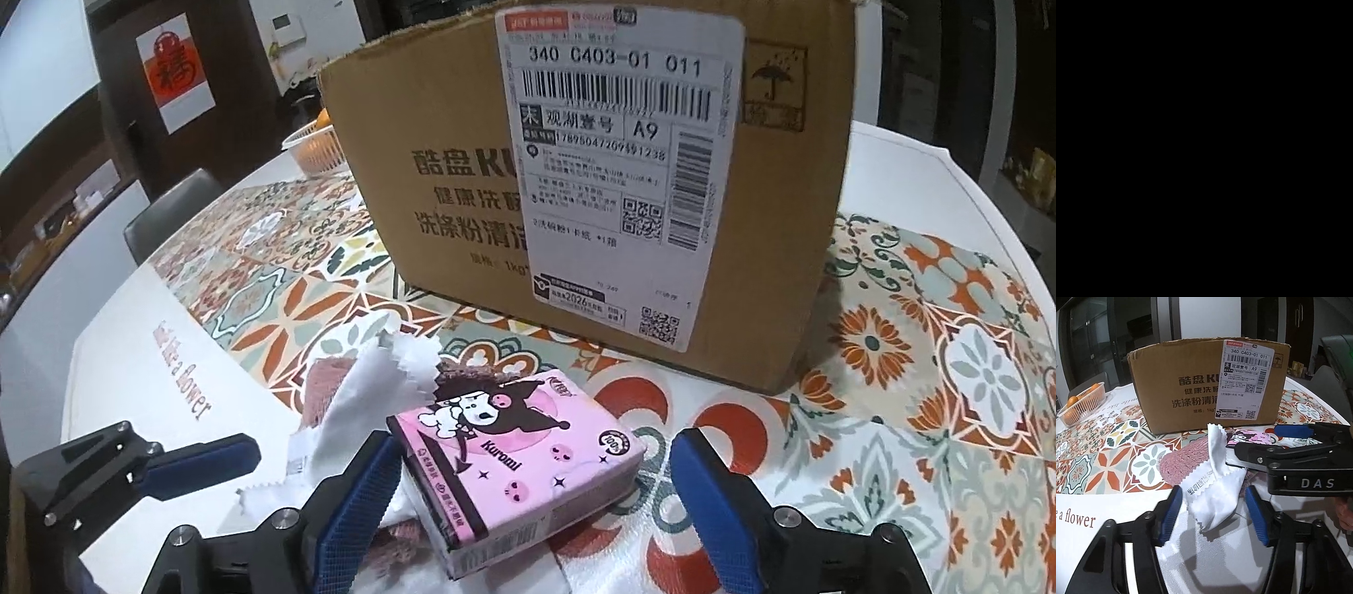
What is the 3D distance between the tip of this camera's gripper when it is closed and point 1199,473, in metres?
0.02

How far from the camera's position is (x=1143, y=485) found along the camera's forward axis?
169mm

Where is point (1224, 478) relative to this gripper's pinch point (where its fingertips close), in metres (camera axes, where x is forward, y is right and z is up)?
(-0.005, 0.010, 0.012)

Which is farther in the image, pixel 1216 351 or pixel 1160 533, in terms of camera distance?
pixel 1216 351

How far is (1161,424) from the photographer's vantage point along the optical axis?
224 mm

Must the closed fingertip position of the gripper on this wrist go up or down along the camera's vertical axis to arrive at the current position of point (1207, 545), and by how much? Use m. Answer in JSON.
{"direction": "down", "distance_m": 0.056}

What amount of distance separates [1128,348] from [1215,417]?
12.833 feet

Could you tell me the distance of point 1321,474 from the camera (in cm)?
6.2

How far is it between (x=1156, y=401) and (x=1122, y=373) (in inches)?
61.48

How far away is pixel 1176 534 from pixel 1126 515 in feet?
0.23

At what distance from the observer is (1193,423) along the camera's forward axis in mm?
228

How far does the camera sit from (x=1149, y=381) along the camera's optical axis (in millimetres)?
170

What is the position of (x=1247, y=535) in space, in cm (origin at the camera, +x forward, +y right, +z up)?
(11.6, 4.2, -9.0)

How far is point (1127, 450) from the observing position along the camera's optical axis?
22.1 centimetres

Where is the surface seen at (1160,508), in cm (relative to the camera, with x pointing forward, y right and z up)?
(8.7, -3.1, -4.2)

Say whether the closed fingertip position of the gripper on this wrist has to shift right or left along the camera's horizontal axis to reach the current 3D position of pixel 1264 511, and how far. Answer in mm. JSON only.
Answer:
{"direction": "right", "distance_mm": 30}

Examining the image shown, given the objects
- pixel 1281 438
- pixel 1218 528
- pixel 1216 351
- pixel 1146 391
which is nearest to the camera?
pixel 1218 528

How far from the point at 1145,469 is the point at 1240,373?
0.626ft

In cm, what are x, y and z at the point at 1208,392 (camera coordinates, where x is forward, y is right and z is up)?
(19.0, 0.4, 7.6)

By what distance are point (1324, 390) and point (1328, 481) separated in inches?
21.37

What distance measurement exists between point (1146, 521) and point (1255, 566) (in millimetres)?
109

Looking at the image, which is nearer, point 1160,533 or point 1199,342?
point 1160,533

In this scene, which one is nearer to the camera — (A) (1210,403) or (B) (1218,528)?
(B) (1218,528)

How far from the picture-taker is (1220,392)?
19.1 cm

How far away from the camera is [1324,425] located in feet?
0.41

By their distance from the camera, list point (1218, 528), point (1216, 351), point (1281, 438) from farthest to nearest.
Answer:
point (1281, 438) > point (1216, 351) > point (1218, 528)

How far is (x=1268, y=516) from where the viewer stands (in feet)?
0.23
